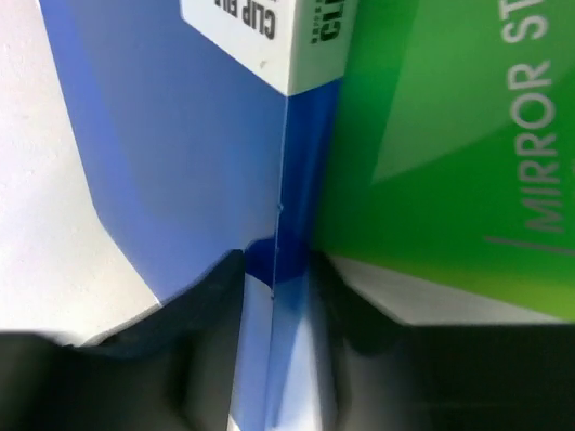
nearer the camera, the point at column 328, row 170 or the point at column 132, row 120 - The point at column 328, row 170
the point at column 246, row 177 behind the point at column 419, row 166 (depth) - 3.6 cm
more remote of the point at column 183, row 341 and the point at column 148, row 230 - The point at column 148, row 230
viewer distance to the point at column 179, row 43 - 13.3 cm
